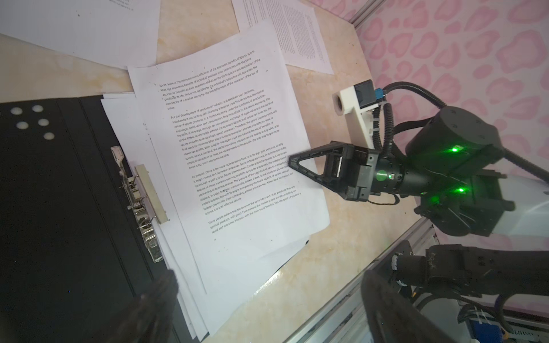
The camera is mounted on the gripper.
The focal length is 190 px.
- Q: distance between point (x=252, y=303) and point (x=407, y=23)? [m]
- 0.899 m
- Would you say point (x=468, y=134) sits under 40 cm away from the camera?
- Yes
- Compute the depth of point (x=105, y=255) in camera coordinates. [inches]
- 8.0 in
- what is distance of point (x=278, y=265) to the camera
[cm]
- 30.9 cm
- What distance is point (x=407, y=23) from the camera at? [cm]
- 65.1 cm
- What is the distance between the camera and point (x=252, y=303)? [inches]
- 10.8 in
